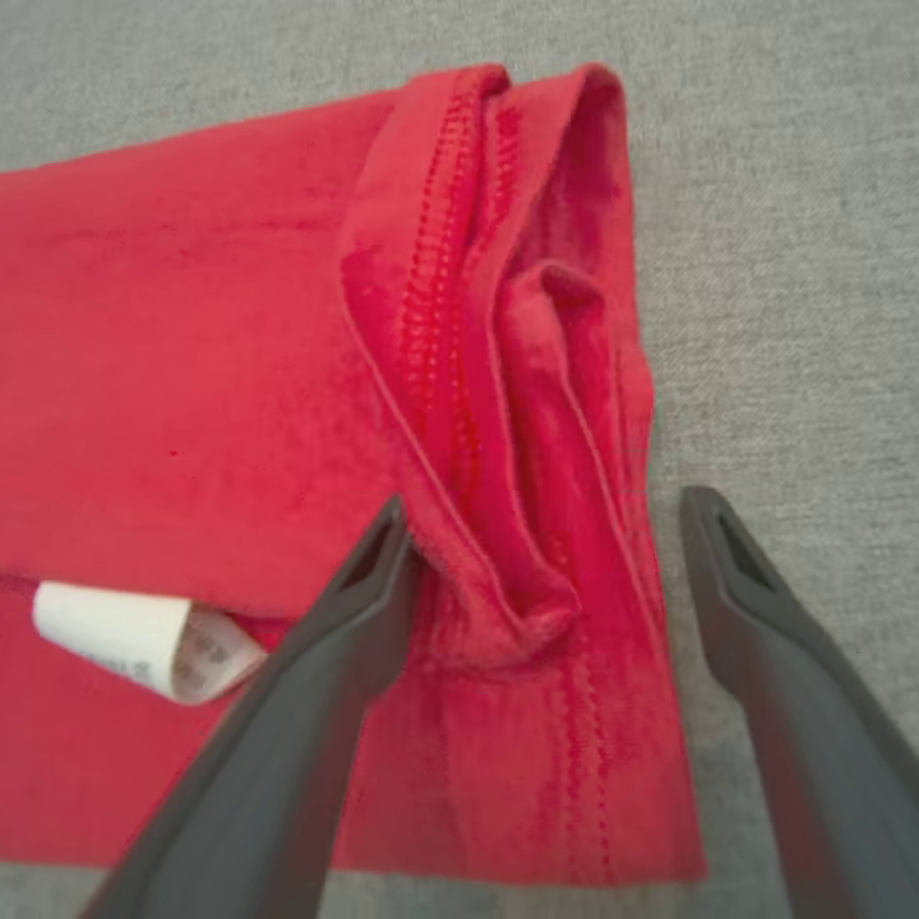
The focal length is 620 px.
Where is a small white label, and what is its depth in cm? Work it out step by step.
Location: (164, 642)
Endpoints: (126, 677), (164, 596)
Apparent size = sqrt((164 - 126)^2 + (677 - 596)^2) = 89 px
True size: about 1.4 cm
Distance from the camera = focal length * true size / apparent size = 620 * 1.4 / 89 = 9.8 cm
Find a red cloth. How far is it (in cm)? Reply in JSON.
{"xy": [101, 368], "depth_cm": 12.9}
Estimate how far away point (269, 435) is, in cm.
11.6
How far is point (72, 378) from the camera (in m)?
0.130
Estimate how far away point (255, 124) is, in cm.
14.1
